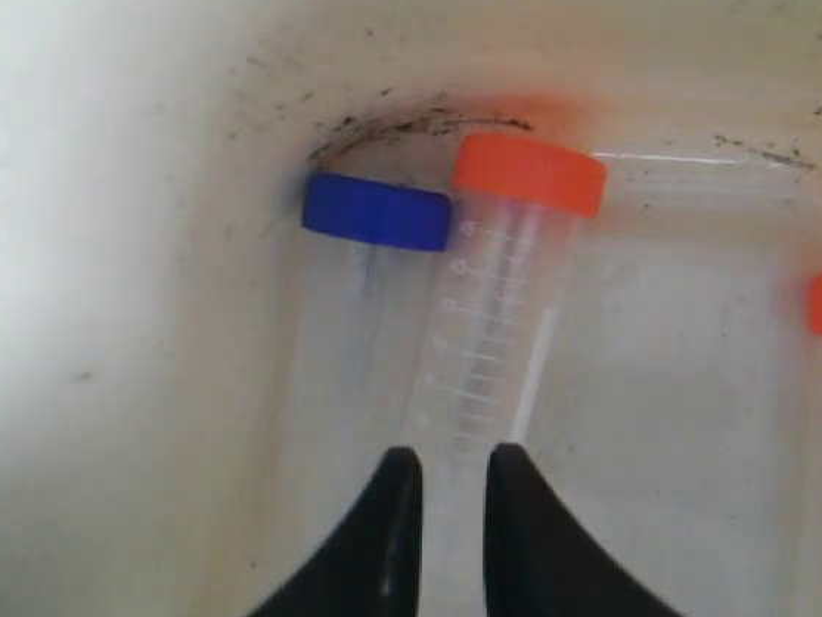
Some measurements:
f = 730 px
Left/right offset of the orange-capped tube near [496, 306] with respect to the end effector? No need to be exact. Answer: Right 11 mm.
Would the orange-capped tube near [496, 306] remain out ahead of the end effector after it moves 100 mm forward? Answer: No.
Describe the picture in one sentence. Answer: Two dark gripper fingers point toward clear plastic tubes, one with a blue cap and one with an orange cap, lying on a pale, smudged surface, with another orange item at the right edge.
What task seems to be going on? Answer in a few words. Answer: Picking up capped tubes
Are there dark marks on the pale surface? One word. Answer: Yes
Sideways, where's the blue-capped tube near [372, 210] compared to the fingertips? No need to be exact. Answer: Left 18 mm.
